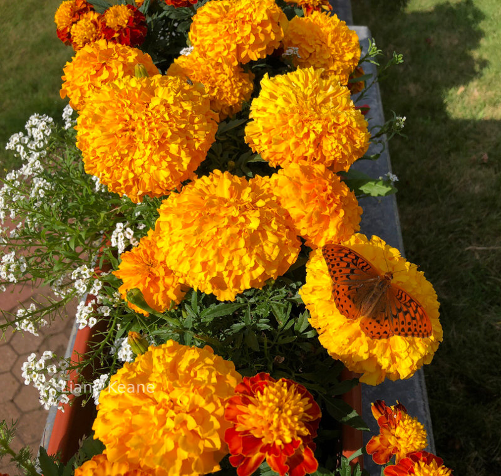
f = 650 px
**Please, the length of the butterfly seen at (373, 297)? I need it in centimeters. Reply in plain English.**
At full length, the butterfly seen at (373, 297) measures close to 7 centimeters.

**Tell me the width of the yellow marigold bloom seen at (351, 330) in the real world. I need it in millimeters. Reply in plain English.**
Measured across, the yellow marigold bloom seen at (351, 330) comes to 84 millimeters.

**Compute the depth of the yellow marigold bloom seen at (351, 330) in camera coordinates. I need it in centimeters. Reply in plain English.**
Measured from the camera, the yellow marigold bloom seen at (351, 330) is 34 centimeters away.

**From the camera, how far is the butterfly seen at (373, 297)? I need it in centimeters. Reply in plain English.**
The estimated depth of the butterfly seen at (373, 297) from the camera is 33 centimeters.

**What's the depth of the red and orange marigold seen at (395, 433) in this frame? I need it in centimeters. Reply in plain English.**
In this image, the depth of the red and orange marigold seen at (395, 433) is roughly 33 centimeters.

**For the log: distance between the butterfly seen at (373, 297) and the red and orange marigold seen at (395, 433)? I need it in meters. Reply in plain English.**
The estimated distance from the red and orange marigold seen at (395, 433) to the butterfly seen at (373, 297) is 0.07 meters.

